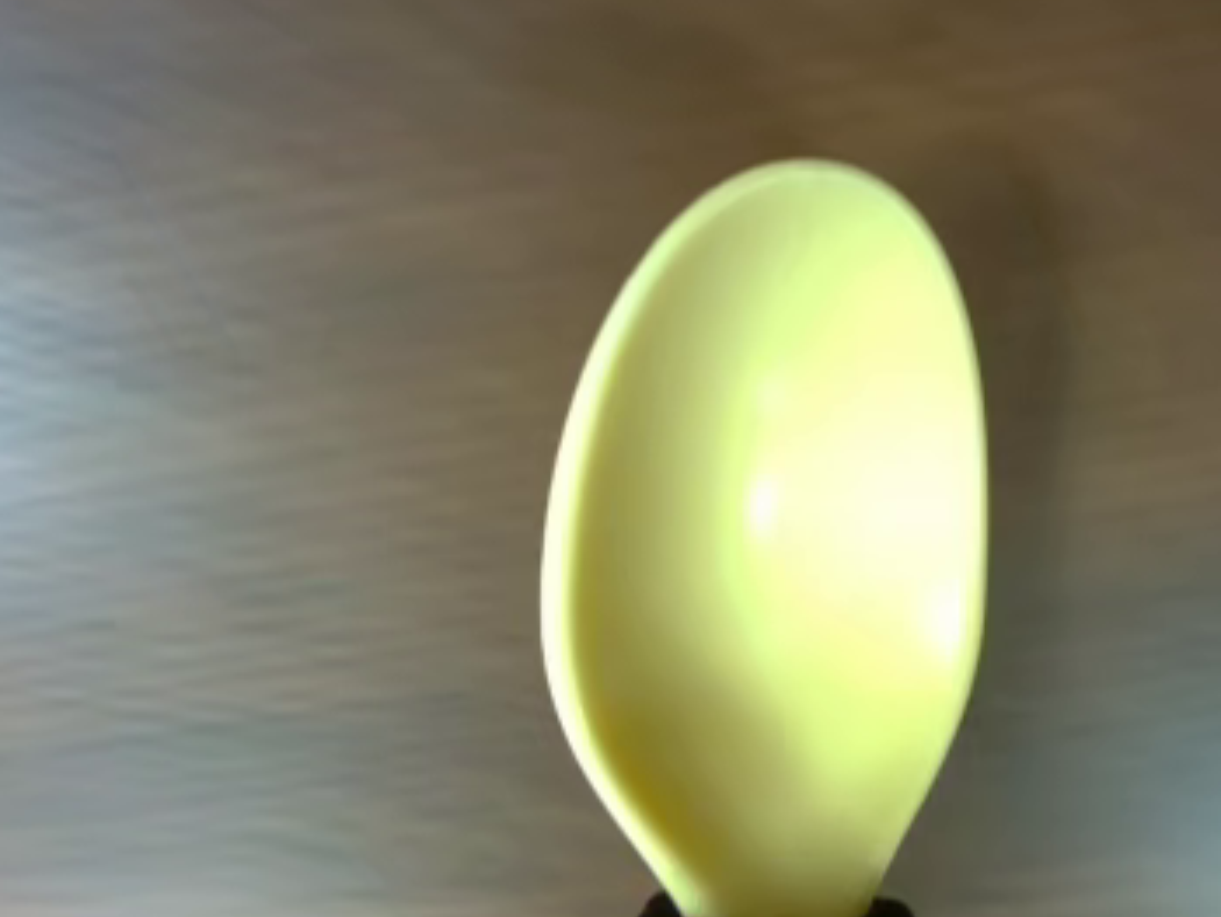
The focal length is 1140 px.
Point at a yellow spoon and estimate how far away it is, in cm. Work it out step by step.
Position in the image: (765, 517)
Endpoints: (549, 662), (971, 662)
Span in pixels = 971 - 549 = 422 px
Actual span ≈ 3.2 cm
Depth = focal length × actual span / span in pixels = 1140 × 3.2 / 422 = 8.6 cm
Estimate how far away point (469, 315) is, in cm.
9.4
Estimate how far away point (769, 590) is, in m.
0.084
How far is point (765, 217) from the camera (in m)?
0.079
